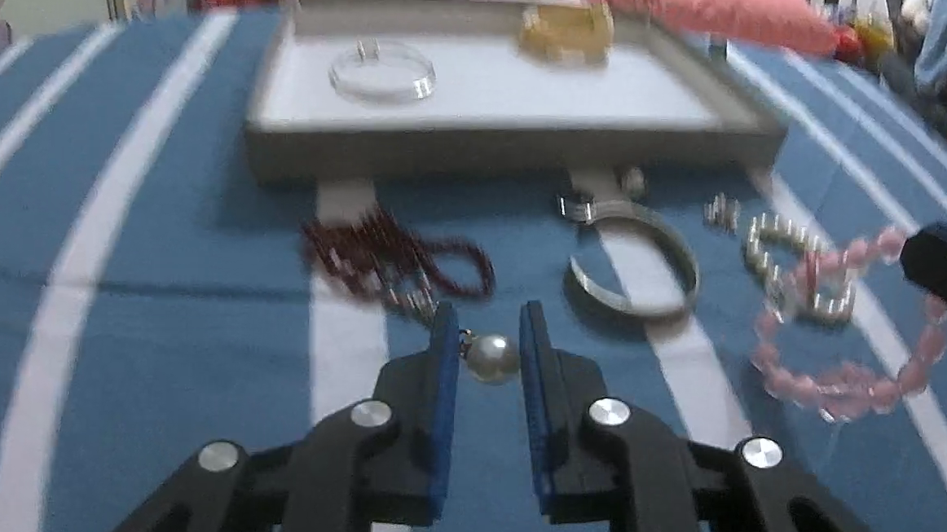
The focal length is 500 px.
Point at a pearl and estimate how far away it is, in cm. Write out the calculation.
Position in the image: (493, 361)
Edge pixels: (491, 334), (491, 384)
Size in the image = 384 - 334 = 50 px
True size ≈ 1.2 cm
Distance = focal length × true size / size in the image = 500 × 1.2 / 50 = 12.0 cm
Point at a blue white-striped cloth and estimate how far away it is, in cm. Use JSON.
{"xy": [126, 302], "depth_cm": 16.2}
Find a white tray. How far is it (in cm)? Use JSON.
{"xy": [588, 107], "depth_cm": 33.1}
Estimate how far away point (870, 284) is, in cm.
23.0
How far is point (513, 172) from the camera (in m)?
0.259
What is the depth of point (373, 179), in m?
0.242
